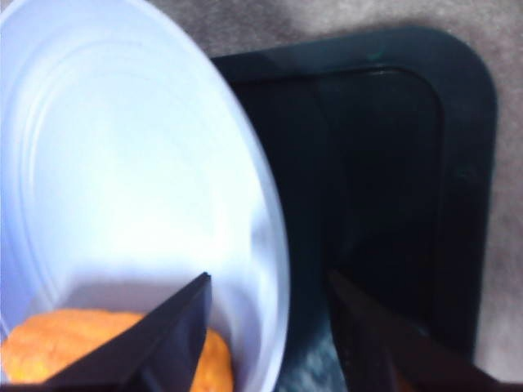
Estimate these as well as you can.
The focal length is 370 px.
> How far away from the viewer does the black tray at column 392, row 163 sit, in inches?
4.3 in from the camera.
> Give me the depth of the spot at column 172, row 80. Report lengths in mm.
Around 137 mm.
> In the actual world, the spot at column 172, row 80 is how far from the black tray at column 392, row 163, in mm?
The distance is about 84 mm.
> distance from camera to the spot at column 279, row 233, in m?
0.127 m.
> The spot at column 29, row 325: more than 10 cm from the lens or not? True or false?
True
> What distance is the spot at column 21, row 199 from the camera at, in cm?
Looks like 20.8 cm.
